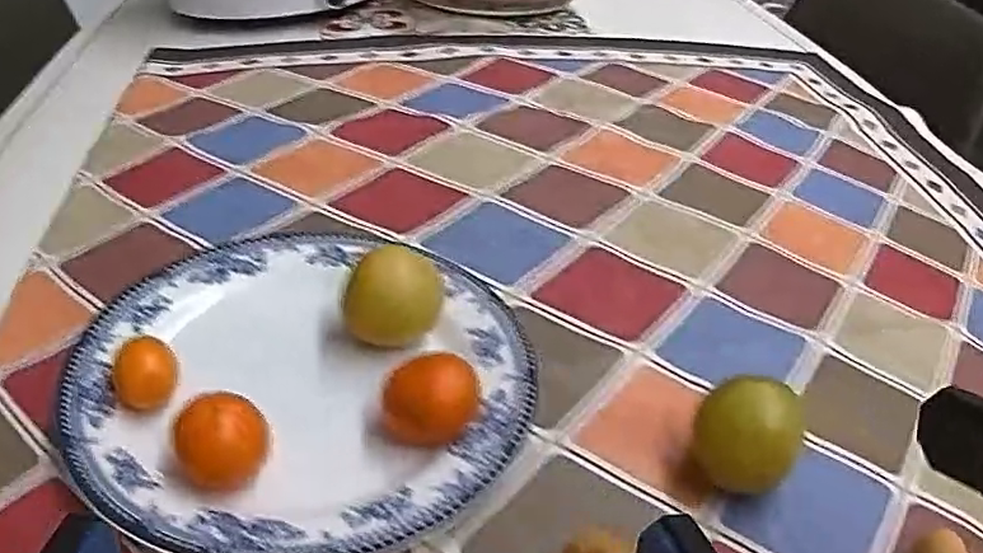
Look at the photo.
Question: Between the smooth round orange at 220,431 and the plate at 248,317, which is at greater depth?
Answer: The plate.

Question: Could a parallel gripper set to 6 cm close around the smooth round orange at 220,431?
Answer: Yes.

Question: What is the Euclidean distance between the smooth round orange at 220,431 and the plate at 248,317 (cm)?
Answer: 11.0 cm.

